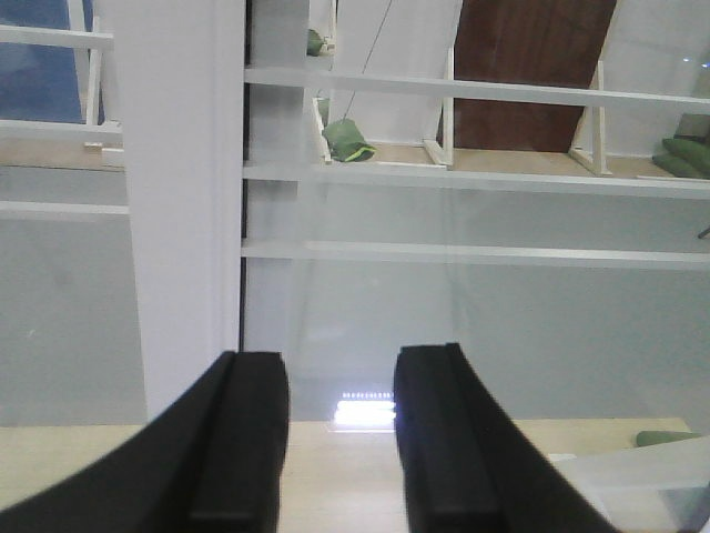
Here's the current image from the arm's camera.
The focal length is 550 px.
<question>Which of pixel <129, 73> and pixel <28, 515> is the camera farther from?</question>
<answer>Pixel <129, 73>.</answer>
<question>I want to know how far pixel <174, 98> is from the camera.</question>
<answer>13.8in.</answer>
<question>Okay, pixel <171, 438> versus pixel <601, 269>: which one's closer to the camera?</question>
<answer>Pixel <171, 438>.</answer>
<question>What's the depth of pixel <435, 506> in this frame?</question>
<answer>2.8in.</answer>
